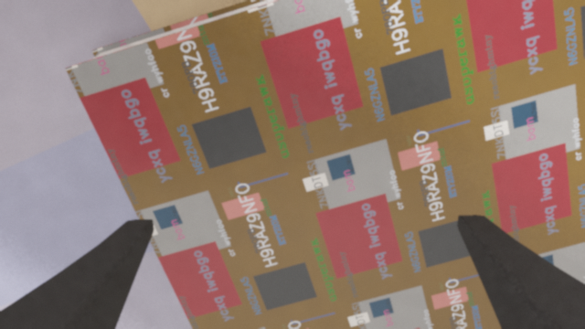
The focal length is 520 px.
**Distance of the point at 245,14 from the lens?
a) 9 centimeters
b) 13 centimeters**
b)

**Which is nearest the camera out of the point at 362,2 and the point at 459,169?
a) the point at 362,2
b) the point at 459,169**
a)

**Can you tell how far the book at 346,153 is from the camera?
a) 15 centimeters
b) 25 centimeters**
a)

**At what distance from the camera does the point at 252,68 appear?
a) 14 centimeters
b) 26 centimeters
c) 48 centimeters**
a)

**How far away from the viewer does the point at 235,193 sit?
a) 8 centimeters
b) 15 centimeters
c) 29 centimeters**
b)

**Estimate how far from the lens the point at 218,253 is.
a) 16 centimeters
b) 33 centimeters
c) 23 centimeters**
a)

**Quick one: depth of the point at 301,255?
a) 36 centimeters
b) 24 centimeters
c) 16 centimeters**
c)

